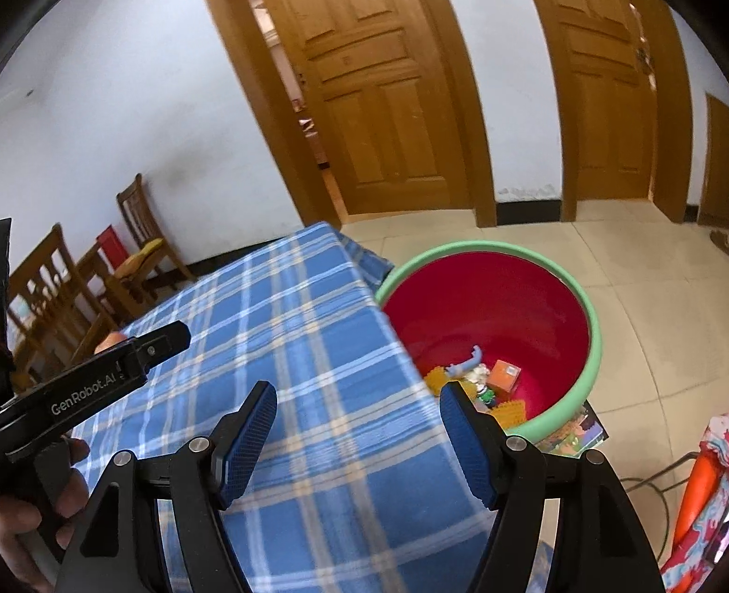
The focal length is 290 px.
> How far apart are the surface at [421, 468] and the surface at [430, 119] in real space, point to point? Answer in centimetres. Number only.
147.1
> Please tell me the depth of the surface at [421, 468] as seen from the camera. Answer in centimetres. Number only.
15.6
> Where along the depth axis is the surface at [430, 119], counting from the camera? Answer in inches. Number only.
47.8
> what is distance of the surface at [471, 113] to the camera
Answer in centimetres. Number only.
95.9
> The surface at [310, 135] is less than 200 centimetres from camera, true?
Yes
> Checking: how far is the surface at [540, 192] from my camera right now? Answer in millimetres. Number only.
1125
